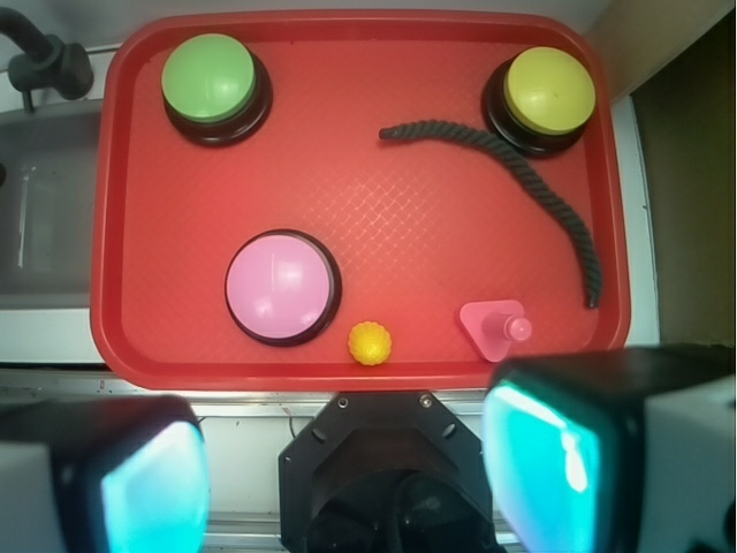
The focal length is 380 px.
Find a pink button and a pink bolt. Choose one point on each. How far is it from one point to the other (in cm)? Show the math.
Pink button: at (279, 285), depth: about 25.5 cm
Pink bolt: at (498, 326), depth: about 27.1 cm
Offset across the image: about 15.6 cm
Depth offset = 27.1 - 25.5 = 1.6 cm
Distance = sqrt(offset across the image^2 + depth offset^2) = sqrt(15.6^2 + 1.6^2) = 15.7 cm
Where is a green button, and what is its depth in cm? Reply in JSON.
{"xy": [209, 75], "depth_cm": 26.5}
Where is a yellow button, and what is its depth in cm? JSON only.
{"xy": [549, 86], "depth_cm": 26.8}
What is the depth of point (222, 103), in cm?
26.5
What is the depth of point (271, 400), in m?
0.282
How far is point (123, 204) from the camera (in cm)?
29.1
